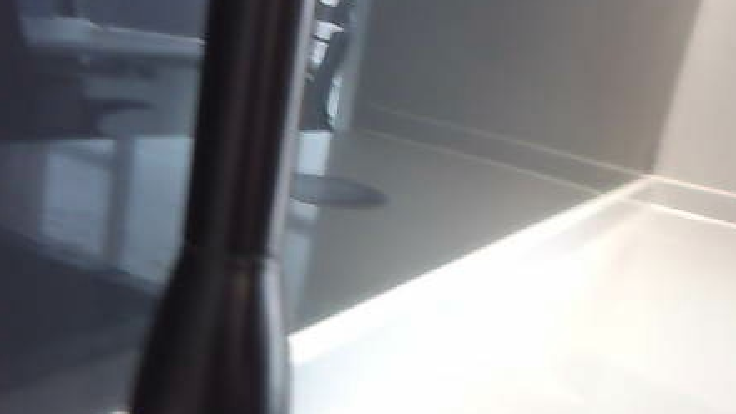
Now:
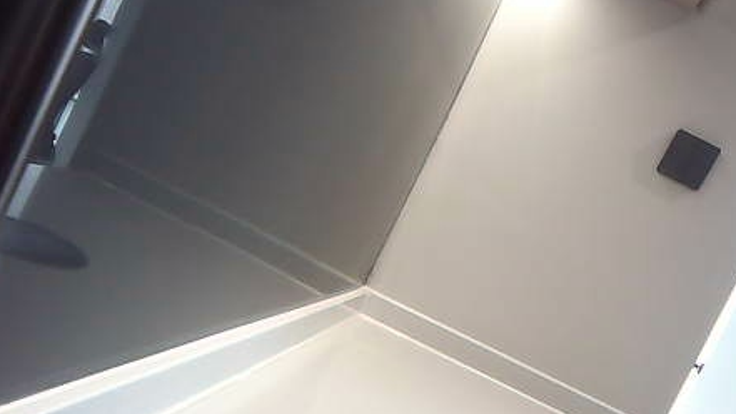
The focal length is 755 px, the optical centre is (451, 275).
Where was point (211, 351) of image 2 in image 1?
[518, 251]
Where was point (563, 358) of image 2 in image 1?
out of view
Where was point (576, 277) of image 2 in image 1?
out of view
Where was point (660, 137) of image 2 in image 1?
out of view
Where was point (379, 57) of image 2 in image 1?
out of view
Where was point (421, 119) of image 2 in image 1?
out of view
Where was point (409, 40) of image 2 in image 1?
out of view
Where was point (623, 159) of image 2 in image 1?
out of view
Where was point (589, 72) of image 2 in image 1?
out of view
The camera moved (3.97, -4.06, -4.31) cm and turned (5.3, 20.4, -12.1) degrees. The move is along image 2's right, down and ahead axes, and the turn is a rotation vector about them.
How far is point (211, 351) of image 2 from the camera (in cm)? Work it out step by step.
Match in image 1: (518, 251)
Lens distortion: small
Corrected for the turn = (518, 251) rotated by (-5.3, -20.4, 12.1) degrees = (242, 307)
Parallax in y = 307 − 351 = -44 px
Pixels from centre = 307 − 275 = 32 px
Depth = (focal length × move down − pixels from centre × move ahead) / parallax = (755 × (-4.06) − 32 × (-4.31)) / (-44) = (-3065.3 − (-137.92)) / (-44) = -2927.38 / (-44) = 66.5 cm
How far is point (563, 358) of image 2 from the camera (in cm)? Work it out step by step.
Match in image 1: out of view, so can't triangulate
Depth ≈ 136.0 cm
